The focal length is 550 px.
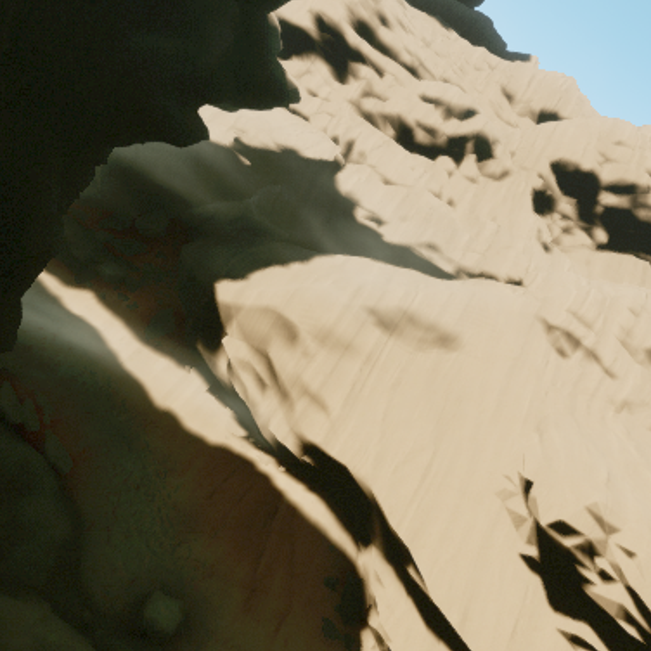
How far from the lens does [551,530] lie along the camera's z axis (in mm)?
17237

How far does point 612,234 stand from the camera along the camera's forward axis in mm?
35983

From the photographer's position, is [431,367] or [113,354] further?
[113,354]

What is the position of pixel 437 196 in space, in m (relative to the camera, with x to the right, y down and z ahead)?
(6.89, -7.70, 33.23)

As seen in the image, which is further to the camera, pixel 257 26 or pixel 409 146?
pixel 409 146

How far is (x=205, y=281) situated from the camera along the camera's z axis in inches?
1106

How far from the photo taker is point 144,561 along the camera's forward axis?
63.4 ft

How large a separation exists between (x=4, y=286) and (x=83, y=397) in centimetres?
1009

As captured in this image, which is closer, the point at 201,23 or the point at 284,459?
the point at 201,23

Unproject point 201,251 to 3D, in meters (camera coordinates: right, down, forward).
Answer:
(-6.52, -3.91, 31.49)

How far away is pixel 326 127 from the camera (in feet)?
115

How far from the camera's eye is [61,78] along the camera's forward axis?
1387 cm

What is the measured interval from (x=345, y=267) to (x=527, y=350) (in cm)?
1046

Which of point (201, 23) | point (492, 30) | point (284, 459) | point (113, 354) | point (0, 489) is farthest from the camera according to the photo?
point (492, 30)

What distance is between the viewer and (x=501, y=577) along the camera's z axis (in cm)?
1842

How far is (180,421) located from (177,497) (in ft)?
14.5

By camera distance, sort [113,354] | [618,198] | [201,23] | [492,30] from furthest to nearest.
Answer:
[492,30], [618,198], [113,354], [201,23]

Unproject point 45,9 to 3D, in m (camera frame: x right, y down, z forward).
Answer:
(-5.95, -6.81, 13.23)

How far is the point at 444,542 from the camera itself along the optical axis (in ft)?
63.4

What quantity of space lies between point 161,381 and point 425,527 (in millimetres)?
14582

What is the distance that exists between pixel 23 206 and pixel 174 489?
12567 mm

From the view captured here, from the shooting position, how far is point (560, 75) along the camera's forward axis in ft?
160

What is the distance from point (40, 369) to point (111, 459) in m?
4.60
